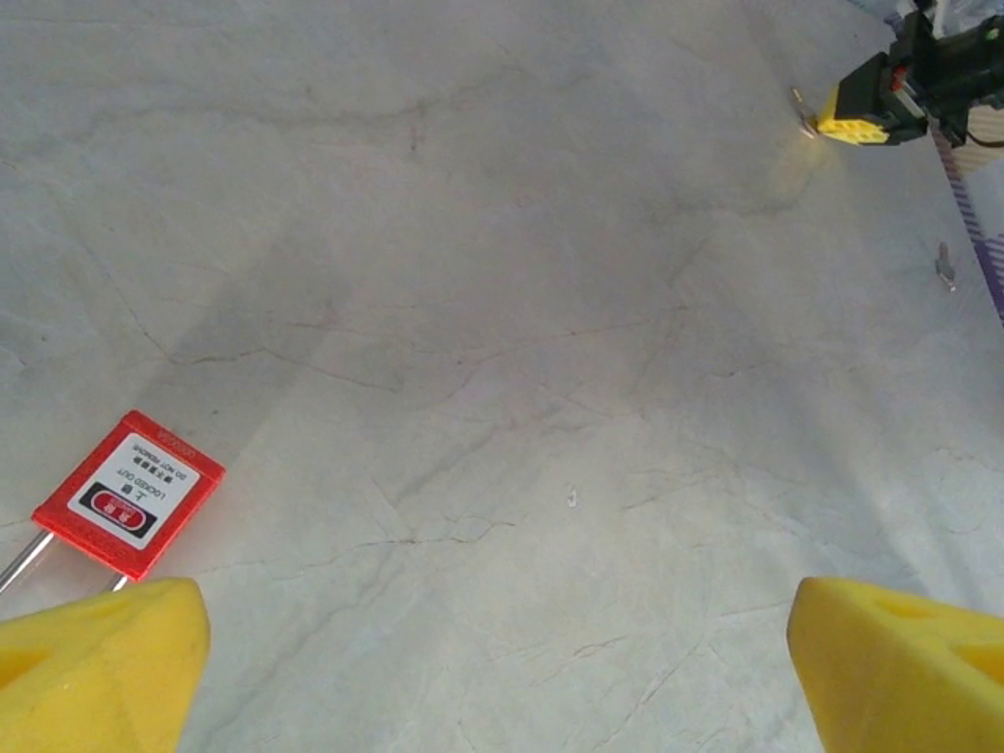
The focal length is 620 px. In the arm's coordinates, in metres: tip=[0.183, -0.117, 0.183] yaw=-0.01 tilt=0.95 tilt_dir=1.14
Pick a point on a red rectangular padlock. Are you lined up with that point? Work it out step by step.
Red rectangular padlock: pixel (130, 494)
Going straight down, the gripper lands at: (272, 620)
Error right in the picture ≈ -0.054 m
Error up in the picture ≈ 0.038 m
Picture right, in the arm's axes = (cos(yaw), sin(yaw)) = (cos(-0.01), sin(-0.01)) = (1.000, -0.010)
Picture up, in the arm's axes = (-sin(yaw), cos(yaw)) = (0.010, 1.000)
Move = error right * picture right + error up * picture up = -0.054 * (1.000, -0.010) + 0.038 * (0.010, 1.000) = (-0.054, 0.039) m
Goal = tip + move = (0.183, -0.117) + (-0.054, 0.039) = (0.129, -0.078) m
Length of the move = sqrt((-0.054)^2 + 0.039^2) = 0.067 m
Lined up (within 0.02 m)? 0.067 >= 0.02, so no
